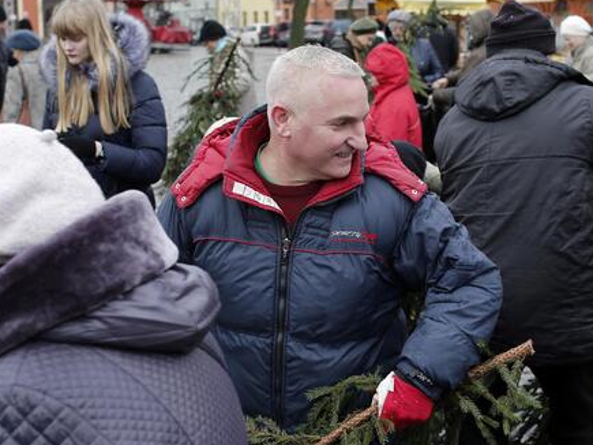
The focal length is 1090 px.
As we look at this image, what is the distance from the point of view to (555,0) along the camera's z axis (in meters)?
35.0

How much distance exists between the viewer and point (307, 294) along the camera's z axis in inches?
120

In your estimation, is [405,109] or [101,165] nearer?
[101,165]

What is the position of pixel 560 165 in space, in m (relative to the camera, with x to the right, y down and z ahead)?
(0.95, -0.20, 3.88)

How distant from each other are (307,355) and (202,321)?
3.84 ft

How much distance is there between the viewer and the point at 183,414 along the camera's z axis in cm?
187

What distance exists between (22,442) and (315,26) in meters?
51.7

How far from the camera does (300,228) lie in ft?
10.2

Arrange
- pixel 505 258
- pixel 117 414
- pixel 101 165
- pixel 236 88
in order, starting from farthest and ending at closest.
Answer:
1. pixel 236 88
2. pixel 101 165
3. pixel 505 258
4. pixel 117 414

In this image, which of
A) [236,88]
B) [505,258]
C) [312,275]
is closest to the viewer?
[312,275]

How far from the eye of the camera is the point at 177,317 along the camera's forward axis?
1.91 metres

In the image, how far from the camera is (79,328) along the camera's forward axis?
1.85 m

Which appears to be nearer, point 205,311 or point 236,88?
point 205,311

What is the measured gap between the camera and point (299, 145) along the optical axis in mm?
3108

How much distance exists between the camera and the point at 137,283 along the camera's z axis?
1.91m

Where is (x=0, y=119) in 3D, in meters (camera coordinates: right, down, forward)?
(-2.60, -0.91, 9.71)

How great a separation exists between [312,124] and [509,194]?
115 cm

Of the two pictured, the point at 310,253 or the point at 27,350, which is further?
the point at 310,253

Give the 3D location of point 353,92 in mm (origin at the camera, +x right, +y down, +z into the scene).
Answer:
(164, -372, 3105)

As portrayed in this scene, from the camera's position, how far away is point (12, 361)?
1.83 m

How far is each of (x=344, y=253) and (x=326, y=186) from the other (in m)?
0.20

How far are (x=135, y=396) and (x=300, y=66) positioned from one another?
154cm

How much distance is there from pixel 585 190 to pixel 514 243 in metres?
0.32
